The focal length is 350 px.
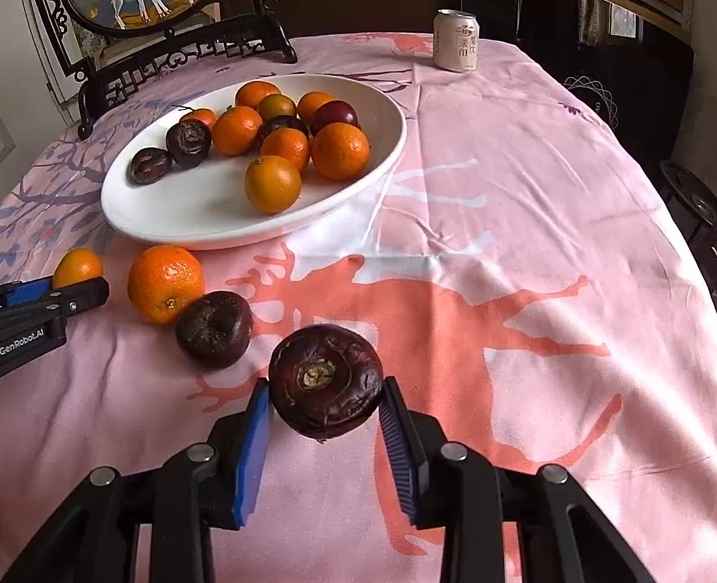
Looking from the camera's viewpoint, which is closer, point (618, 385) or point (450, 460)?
point (450, 460)

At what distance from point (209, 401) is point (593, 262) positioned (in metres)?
0.248

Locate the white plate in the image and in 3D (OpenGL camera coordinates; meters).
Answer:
(199, 214), at (-0.115, 0.057, -0.229)

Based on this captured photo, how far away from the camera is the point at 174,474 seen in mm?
61

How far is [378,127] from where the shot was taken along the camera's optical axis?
262mm

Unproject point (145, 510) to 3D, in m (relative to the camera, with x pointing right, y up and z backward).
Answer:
(-0.047, -0.050, -0.055)

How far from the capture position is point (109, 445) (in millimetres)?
136

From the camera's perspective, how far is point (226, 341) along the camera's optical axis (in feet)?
0.501

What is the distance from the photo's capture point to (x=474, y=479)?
6.5 centimetres

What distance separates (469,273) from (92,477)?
0.191 metres

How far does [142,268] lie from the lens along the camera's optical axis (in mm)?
159

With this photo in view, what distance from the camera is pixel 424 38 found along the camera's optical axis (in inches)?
20.67

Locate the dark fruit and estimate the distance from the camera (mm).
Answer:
[325, 381], 110 mm

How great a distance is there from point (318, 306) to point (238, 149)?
0.166 meters

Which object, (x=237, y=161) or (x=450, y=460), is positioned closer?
(x=450, y=460)

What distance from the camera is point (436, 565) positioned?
0.105 m

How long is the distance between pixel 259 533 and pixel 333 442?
0.178 feet

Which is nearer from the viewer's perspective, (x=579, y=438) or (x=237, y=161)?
(x=579, y=438)

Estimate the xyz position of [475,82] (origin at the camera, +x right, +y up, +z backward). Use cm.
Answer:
(14.5, 25.0, -34.5)
